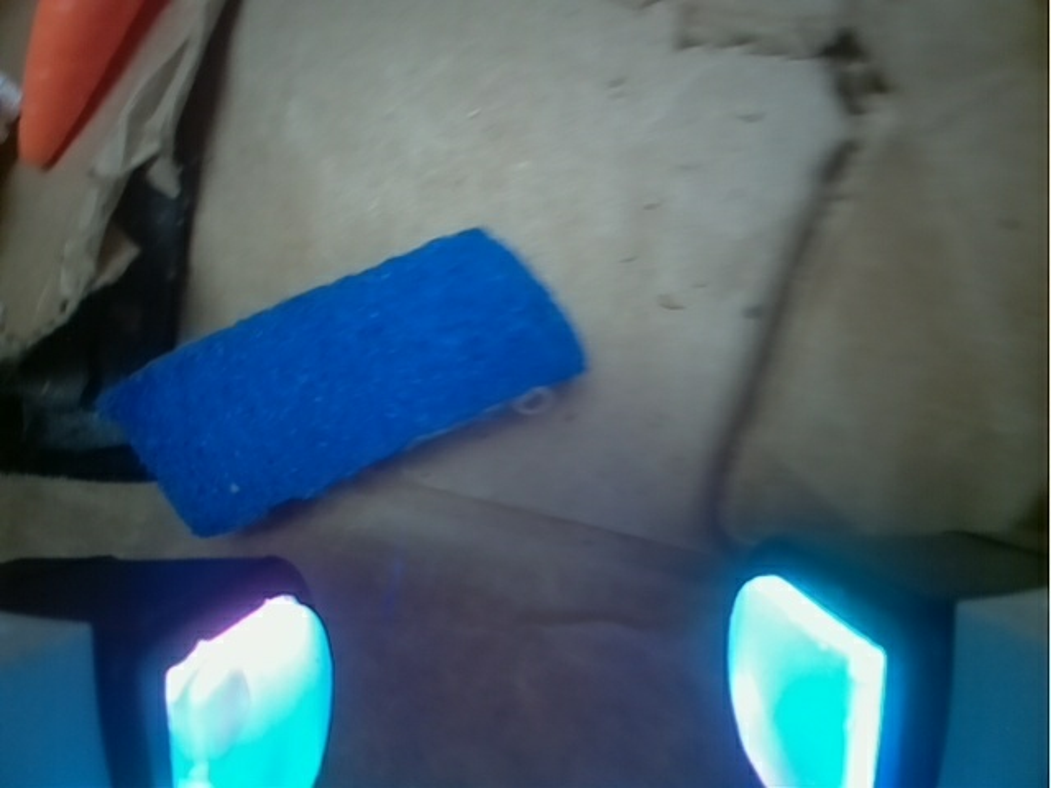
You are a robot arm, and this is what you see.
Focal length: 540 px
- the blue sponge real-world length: 0.066 meters
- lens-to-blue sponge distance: 0.076 meters
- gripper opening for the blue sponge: 0.027 meters
